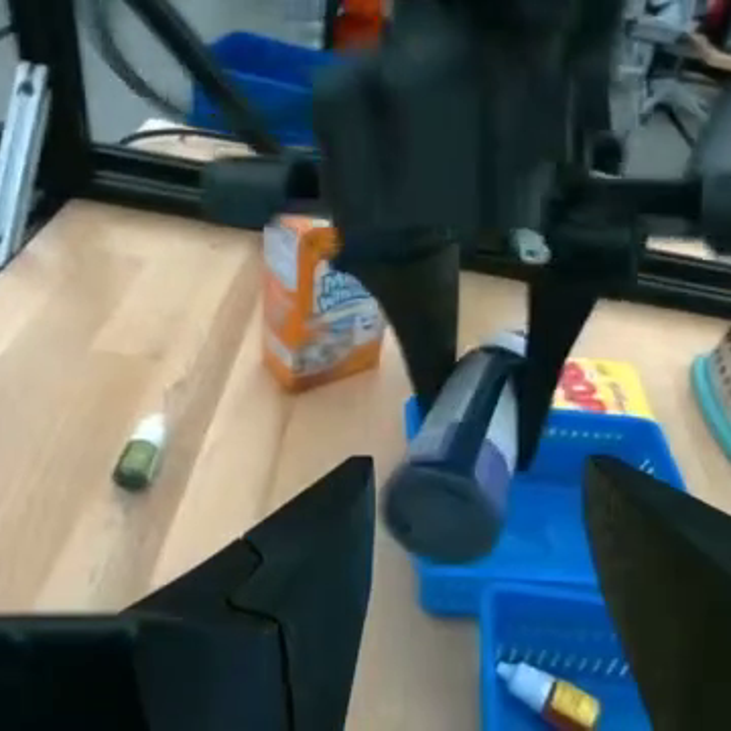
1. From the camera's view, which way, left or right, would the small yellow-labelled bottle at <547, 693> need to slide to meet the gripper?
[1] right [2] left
2
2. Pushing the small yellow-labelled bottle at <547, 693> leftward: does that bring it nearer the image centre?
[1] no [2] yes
2
